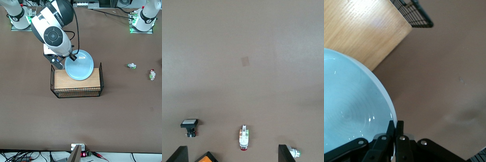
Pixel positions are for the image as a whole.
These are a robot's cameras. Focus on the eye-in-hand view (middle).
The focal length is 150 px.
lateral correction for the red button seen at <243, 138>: right by 9 millimetres
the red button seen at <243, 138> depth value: 503 millimetres
